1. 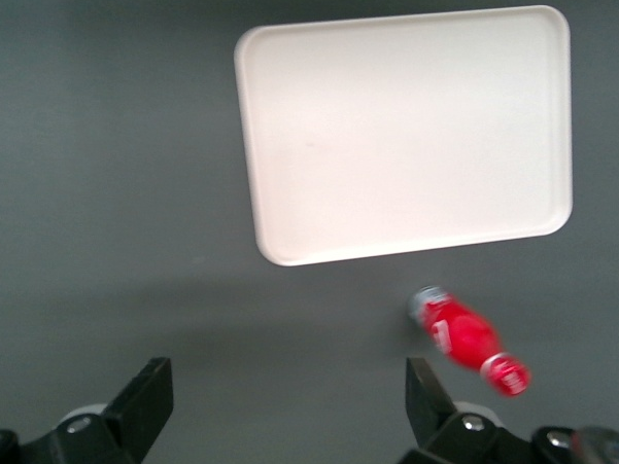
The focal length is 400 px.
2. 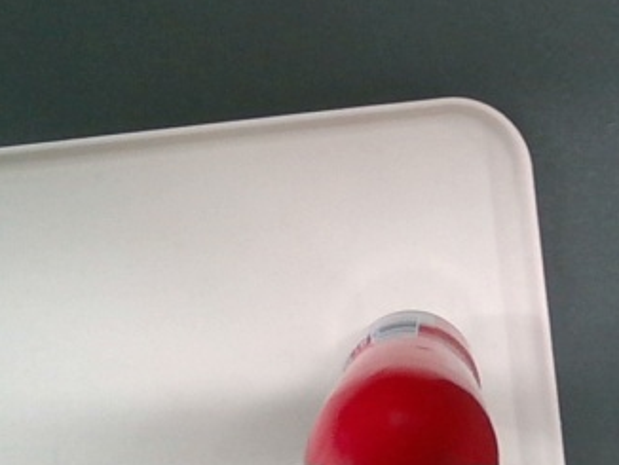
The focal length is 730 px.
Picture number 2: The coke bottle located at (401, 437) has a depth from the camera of 152 mm.
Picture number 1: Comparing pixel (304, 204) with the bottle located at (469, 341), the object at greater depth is pixel (304, 204).
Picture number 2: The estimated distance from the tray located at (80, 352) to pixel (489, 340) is 183 mm.
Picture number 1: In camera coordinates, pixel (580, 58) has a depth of 466 mm.
